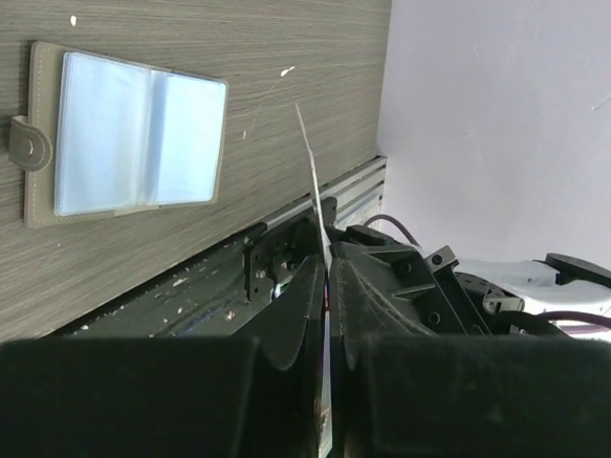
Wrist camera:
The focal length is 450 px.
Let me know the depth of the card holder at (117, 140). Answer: 29.0 cm.
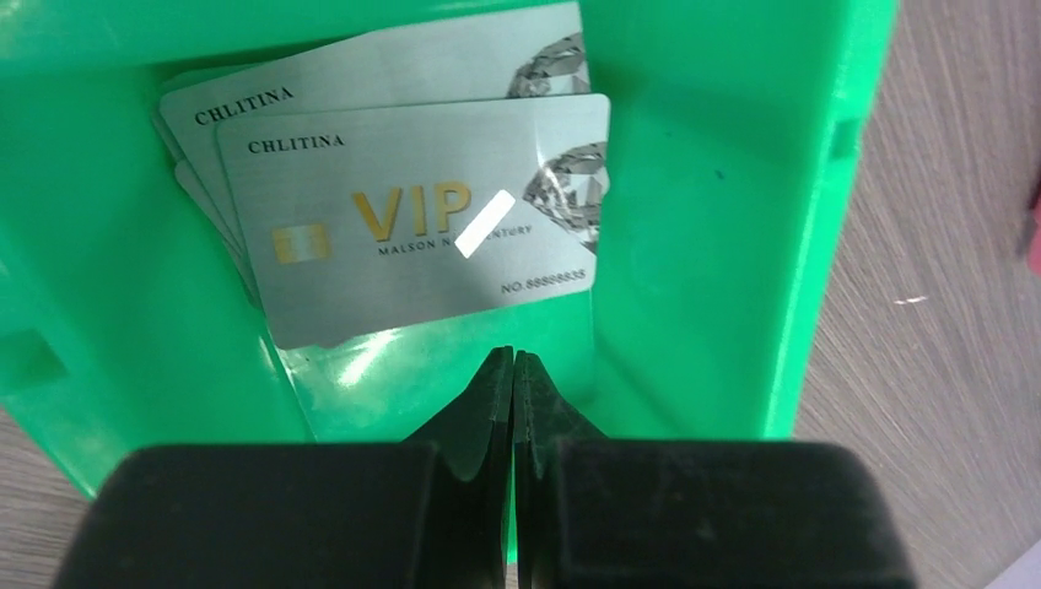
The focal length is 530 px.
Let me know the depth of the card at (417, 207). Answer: 11.8 cm.
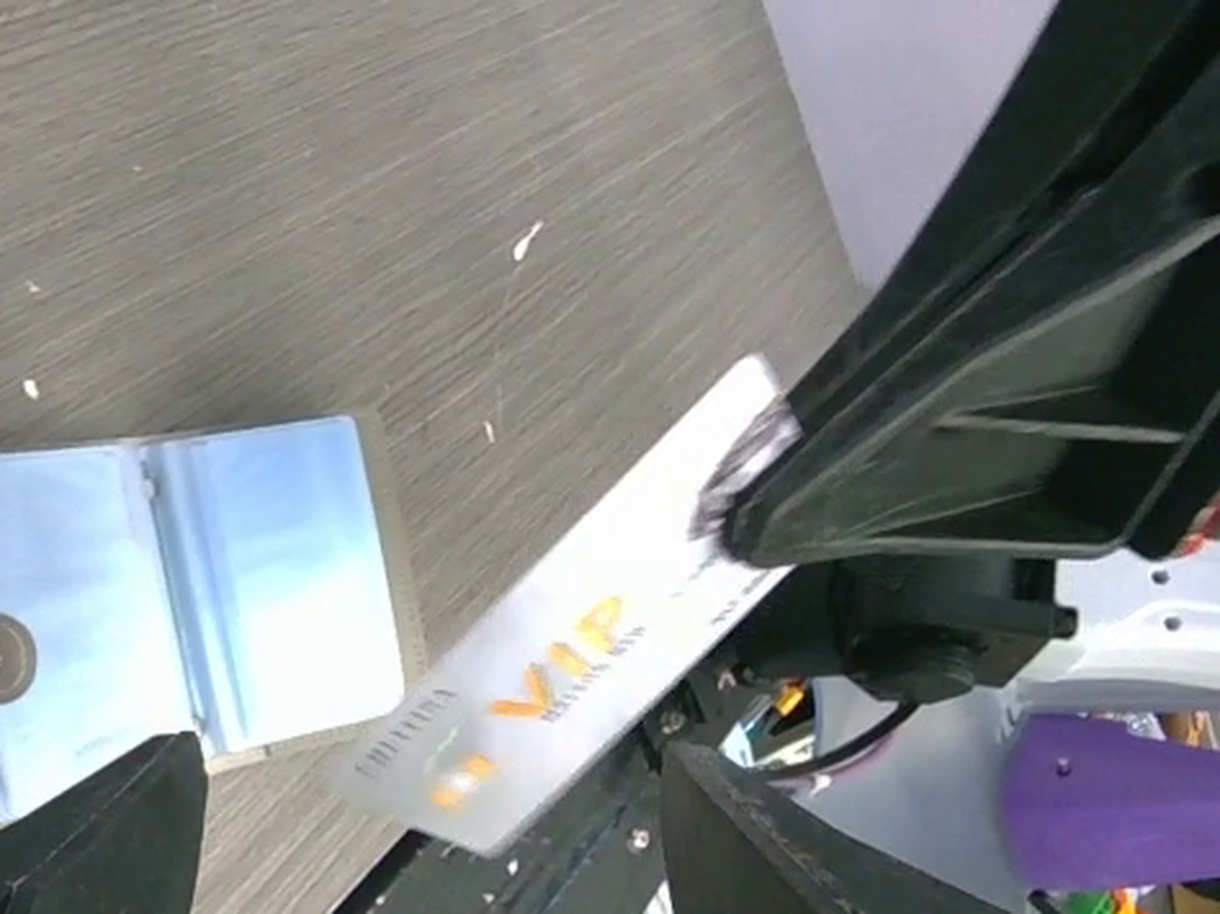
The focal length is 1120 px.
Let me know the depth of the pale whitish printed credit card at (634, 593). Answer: 17.1 cm.
